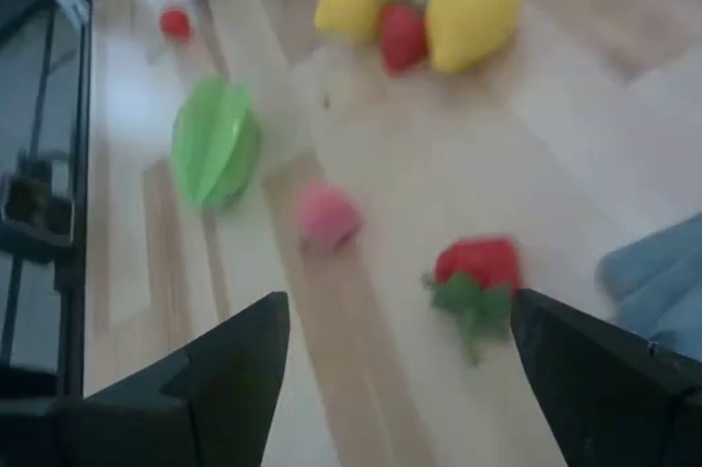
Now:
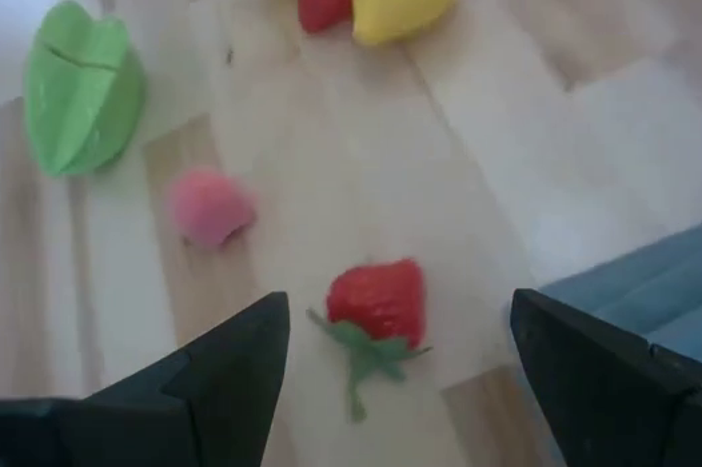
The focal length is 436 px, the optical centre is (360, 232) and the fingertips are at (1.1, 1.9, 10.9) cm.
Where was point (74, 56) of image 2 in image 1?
[211, 118]
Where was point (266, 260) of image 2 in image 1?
[374, 256]
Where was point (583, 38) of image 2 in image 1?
[632, 36]
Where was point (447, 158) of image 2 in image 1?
[527, 154]
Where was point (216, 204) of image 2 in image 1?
[333, 209]
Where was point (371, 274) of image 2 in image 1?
[472, 247]
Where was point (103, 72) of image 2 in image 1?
[233, 125]
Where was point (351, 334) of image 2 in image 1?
[461, 295]
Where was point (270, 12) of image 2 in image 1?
[357, 64]
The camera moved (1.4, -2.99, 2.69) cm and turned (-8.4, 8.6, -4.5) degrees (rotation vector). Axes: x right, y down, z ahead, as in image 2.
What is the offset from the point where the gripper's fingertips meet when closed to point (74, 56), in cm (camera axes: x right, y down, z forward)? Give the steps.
Match in image 1: (211, 118)
Lens distortion: small
Without the rotation = (211, 118) rotated by (8.4, -8.6, 4.5) degrees = (136, 20)
Disparity in x = 136 - 74 = 62 px
Pixels from centre = 136 - 360 = -224 px
Depth = (focal length * move right - pixels from centre * move ahead) / disparity = (436 * 1.4 - (-224) * 2.69) / 62 = (610.4 - (-602.56)) / 62 = 1212.96 / 62 = 19.6 cm
Right of the camera: about -13.1 cm
Down from the camera: about -8.0 cm
From the fingertips = (right, down, depth) - fingertips = (-13.1, -8.0, 19.6) - (1.1, 1.9, 10.9) = (-14.2, -9.9, 8.7) cm
Between the fingers? no
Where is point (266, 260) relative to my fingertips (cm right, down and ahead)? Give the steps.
Match in image 1: (374, 256)
Lens distortion: small
Without the rotation = (374, 256) rotated by (8.4, -8.6, 4.5) degrees = (309, 190)
Disparity in y = 190 - 260 = -70 px
Pixels from centre = 190 - 232 = -42 px
Depth = (focal length * move down - pixels from centre * move ahead) / disparity = (436 * (-2.99) - (-42) * 2.69) / (-70) = (-1303.64 - (-112.98)) / (-70) = -1190.66 / (-70) = 17.0 cm
Right of the camera = (x - centre x) * depth / focal length = (266 - 360) * 17.0 / 436 = -3.7 cm
Down from the camera = (y - centre y) * depth / focal length = (260 - 232) * 17.0 / 436 = 1.1 cm
From the fingertips = (right, down, depth) - fingertips = (-3.7, 1.1, 17.0) - (1.1, 1.9, 10.9) = (-4.8, -0.8, 6.1) cm
Between the fingers? no
